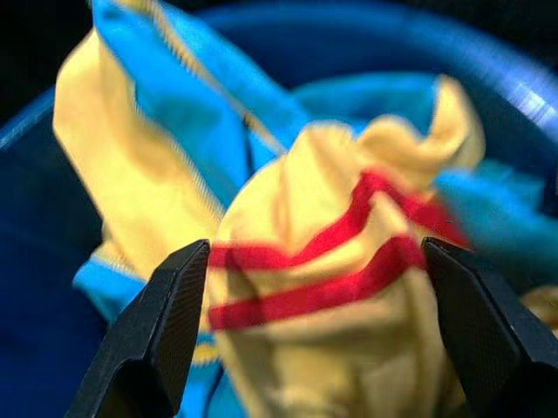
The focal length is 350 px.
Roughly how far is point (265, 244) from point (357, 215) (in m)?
0.03

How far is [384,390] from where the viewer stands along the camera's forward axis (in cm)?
10.0

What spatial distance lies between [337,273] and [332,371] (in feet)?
0.10

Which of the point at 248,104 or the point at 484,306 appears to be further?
the point at 248,104

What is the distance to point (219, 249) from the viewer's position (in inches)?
4.88

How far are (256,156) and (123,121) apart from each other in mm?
70

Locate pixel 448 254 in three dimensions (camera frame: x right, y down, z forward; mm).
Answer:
(44, 13, 92)

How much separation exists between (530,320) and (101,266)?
161 millimetres

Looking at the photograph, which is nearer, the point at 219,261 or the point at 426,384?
the point at 426,384

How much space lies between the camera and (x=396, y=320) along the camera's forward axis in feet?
0.31

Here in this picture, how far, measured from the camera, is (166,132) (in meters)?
0.17

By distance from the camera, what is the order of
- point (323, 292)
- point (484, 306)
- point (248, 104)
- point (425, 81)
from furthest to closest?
point (248, 104), point (425, 81), point (323, 292), point (484, 306)

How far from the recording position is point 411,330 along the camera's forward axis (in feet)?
0.31

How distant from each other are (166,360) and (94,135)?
14.4 centimetres

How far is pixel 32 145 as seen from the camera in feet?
0.65

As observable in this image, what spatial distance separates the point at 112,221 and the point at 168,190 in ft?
0.10

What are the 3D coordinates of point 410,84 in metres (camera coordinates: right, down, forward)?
(0.056, -0.052, 0.150)

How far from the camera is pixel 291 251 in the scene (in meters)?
0.12

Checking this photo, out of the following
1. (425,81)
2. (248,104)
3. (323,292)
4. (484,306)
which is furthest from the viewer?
(248,104)

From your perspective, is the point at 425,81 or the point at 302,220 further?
the point at 425,81

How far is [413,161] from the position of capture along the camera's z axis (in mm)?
123

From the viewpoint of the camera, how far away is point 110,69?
0.569ft

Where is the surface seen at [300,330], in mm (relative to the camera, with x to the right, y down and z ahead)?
(6, 38, 105)
